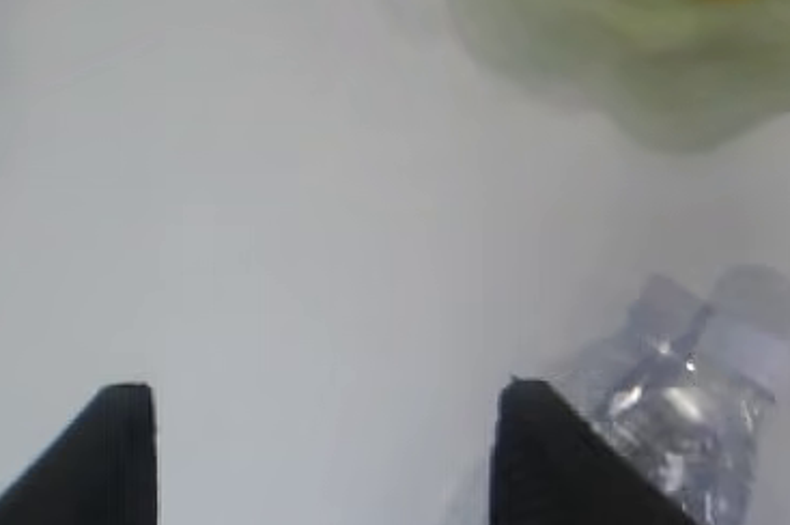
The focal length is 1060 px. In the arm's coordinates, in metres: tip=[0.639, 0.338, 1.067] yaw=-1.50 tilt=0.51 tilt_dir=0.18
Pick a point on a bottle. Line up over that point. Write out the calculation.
Bottle: at (681, 388)
Spot straight below the gripper: (355, 363)
Gap right in the picture ≈ 0.123 m
Gap up in the picture ≈ -0.008 m
Picture right, in the arm's axes = (cos(yaw), sin(yaw)) = (cos(-1.50), sin(-1.50)) = (0.071, -0.997)
Picture up, in the arm's axes = (-sin(yaw), cos(yaw)) = (0.997, 0.071)
Move = gap right · picture right + gap up · picture up = 0.123 · (0.071, -0.997) + (-0.008) · (0.997, 0.071) = (0.001, -0.123) m
Target = tip + move = (0.639, 0.338) + (0.001, -0.123) = (0.640, 0.215) m
Distance to move = √(0.001² + (-0.123)²) = 0.123 m
Lined up before the move (within 0.02 m)? 0.123 ≥ 0.02, so no
